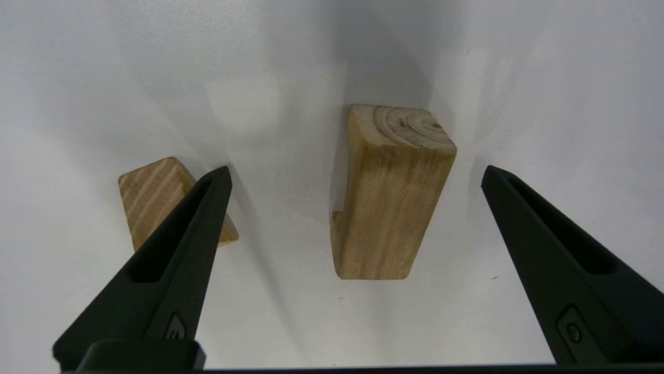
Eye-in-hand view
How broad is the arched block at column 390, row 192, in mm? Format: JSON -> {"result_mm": 30}
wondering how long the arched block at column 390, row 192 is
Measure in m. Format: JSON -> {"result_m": 0.066}
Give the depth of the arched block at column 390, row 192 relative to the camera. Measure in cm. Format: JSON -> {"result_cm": 10.7}
